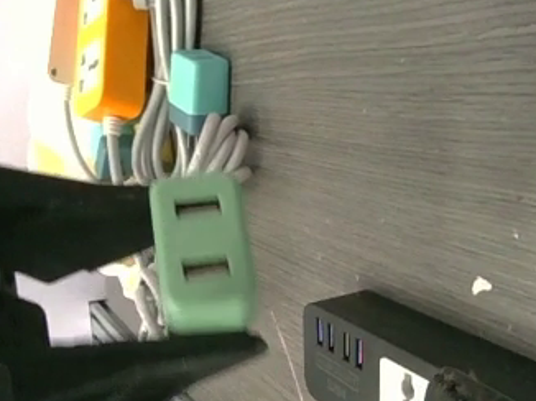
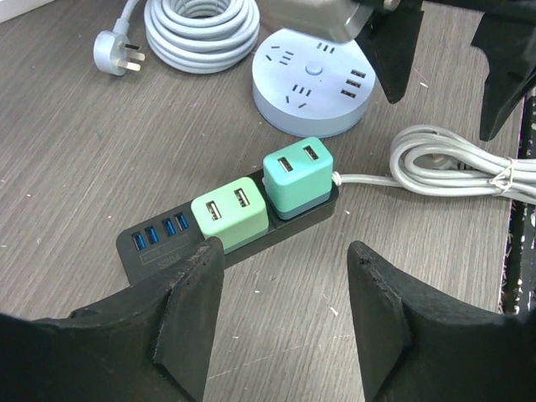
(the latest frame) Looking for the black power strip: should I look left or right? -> Left.
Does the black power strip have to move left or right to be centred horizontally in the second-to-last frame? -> Left.
